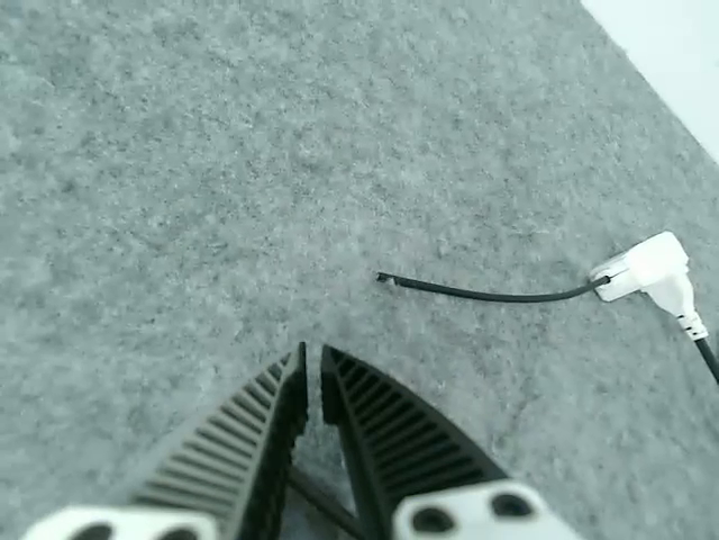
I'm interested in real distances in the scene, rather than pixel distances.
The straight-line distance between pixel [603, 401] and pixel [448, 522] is 21.5 centimeters.
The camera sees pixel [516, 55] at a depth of 30.4 centimeters.
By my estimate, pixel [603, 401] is 24.8 centimeters from the camera.
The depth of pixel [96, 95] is 17.4 centimeters.
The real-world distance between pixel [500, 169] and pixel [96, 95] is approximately 18.7 centimeters.
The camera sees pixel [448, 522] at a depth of 6.5 centimeters.
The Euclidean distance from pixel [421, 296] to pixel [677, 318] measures 18.4 centimeters.
